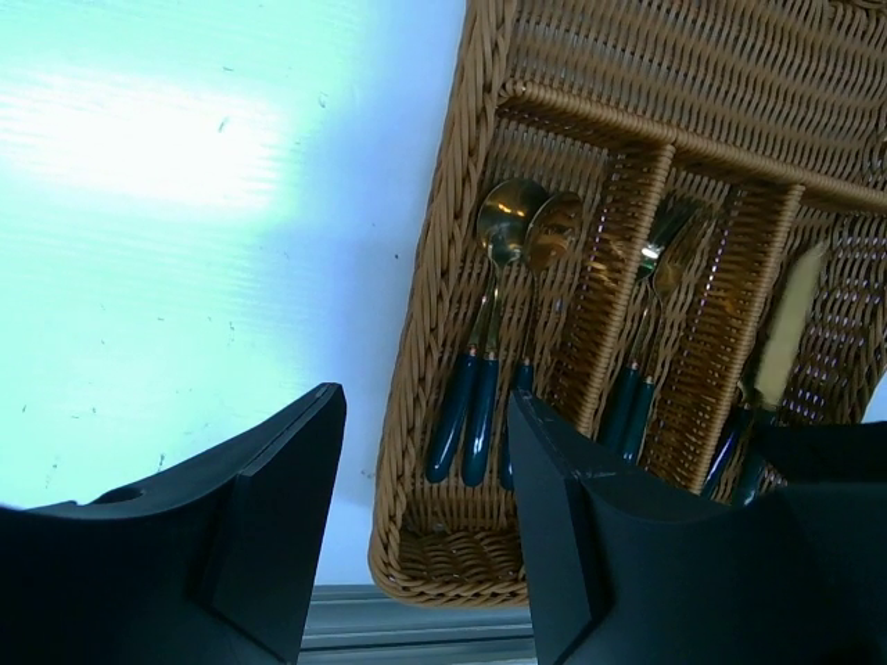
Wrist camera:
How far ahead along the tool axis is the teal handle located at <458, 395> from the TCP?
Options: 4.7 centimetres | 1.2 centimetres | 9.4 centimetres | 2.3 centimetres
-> 9.4 centimetres
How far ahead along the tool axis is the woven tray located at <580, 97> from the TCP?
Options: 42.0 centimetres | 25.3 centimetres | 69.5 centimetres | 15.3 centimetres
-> 15.3 centimetres
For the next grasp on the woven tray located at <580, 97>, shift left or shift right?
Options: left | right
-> right
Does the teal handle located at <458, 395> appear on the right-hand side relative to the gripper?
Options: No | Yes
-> Yes
